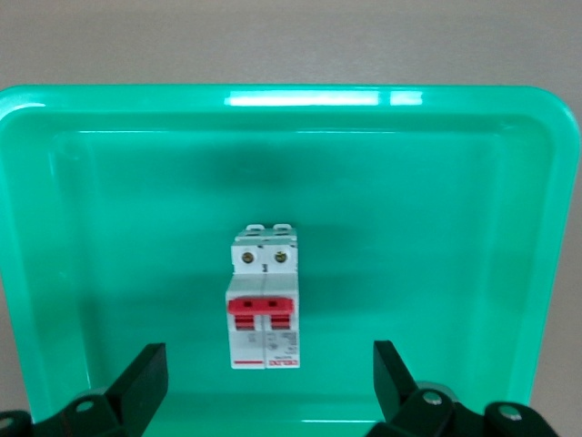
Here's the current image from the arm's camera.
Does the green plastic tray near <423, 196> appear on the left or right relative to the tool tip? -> Right.
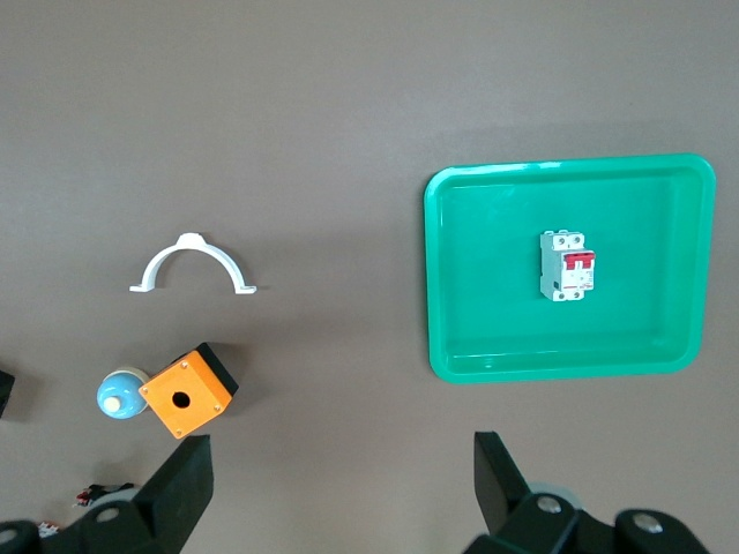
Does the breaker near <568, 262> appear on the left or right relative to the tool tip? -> Right.
